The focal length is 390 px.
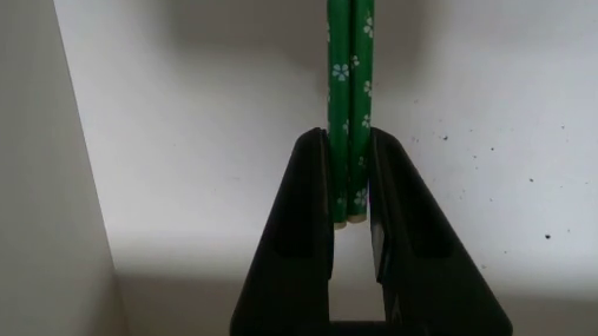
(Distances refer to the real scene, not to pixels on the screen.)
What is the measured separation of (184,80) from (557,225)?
176mm

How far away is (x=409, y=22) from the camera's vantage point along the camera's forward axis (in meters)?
0.135

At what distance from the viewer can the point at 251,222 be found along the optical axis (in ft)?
0.610

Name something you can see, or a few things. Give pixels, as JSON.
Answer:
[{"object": "green chopsticks", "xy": [350, 57]}]

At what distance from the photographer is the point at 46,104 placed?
0.152 meters

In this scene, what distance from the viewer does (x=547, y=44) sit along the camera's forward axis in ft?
0.435

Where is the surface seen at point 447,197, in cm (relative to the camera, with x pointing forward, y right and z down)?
(16.9, 6.7, 1.3)

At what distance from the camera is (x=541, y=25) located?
13.0 centimetres

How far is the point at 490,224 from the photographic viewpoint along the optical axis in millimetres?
174

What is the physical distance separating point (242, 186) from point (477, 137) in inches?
4.07

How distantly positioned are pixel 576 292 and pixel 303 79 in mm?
174

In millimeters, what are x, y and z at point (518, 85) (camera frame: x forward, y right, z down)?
(141, 84, -32)

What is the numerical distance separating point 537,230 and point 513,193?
0.025m

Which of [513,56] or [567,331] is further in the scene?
[567,331]

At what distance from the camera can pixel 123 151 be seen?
0.568ft

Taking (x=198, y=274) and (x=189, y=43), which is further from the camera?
(x=198, y=274)

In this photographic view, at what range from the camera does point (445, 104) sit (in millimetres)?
148
